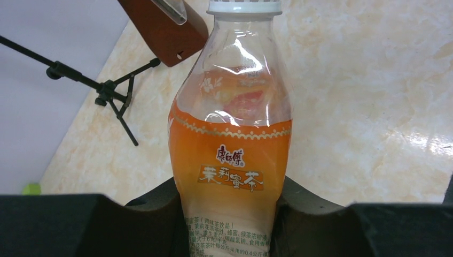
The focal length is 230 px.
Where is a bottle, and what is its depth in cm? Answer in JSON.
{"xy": [230, 120], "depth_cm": 7.9}
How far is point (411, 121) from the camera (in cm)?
27.1
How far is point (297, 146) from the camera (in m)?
0.320
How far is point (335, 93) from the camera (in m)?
0.319
